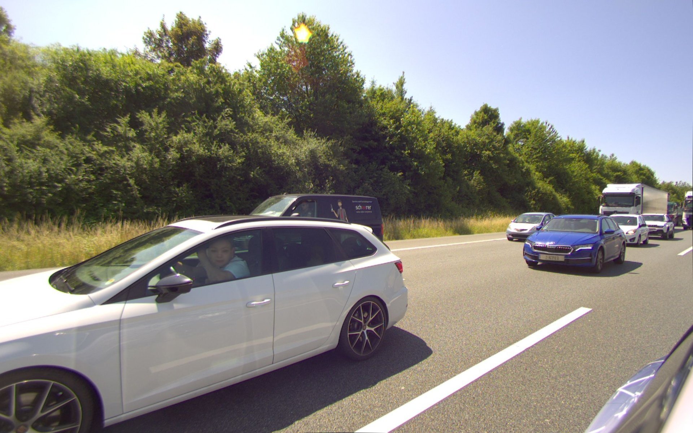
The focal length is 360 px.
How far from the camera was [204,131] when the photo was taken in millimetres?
16671

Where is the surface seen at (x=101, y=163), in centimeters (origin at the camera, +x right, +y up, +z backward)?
(-953, 187, -1418)

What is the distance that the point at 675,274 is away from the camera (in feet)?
28.6

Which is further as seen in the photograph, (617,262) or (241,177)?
(241,177)

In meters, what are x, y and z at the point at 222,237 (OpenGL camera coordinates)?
(-0.96, -0.19, -2.87)

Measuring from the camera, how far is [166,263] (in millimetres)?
3738

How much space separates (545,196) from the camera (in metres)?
42.7

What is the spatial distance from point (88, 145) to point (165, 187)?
12.6 feet

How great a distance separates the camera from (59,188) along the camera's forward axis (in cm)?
1248

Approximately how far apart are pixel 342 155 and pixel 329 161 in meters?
3.47

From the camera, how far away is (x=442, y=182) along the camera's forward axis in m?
31.8

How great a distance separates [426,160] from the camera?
85.6ft

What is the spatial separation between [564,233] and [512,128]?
2122 inches

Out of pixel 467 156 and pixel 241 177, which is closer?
pixel 241 177

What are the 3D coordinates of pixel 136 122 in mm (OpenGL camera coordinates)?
(-10171, 4288, -17755)

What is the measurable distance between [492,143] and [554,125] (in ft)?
73.7

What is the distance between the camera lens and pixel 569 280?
7.96 m

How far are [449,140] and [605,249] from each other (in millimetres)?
26844

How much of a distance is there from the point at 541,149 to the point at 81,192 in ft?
178

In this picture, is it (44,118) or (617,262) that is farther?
(44,118)

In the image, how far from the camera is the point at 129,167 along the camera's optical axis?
14.4 meters

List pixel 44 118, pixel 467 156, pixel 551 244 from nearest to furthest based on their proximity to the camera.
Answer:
pixel 551 244
pixel 44 118
pixel 467 156

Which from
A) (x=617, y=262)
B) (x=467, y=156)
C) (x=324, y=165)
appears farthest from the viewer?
(x=467, y=156)
